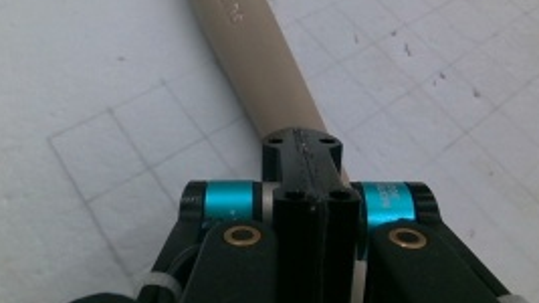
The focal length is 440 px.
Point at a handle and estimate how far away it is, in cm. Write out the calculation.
Pixel: (235, 17)
Opposite edges: (212, 49), (274, 18)
Apparent span = sqrt((274 - 212)**2 + (49 - 18)**2) = 69 px
True span ~ 2.3 cm
Distance = focal length * true span / apparent span = 440 * 2.3 / 69 = 14.7 cm
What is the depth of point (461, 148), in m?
0.15
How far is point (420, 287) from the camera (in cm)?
5.5
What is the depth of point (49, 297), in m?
0.11
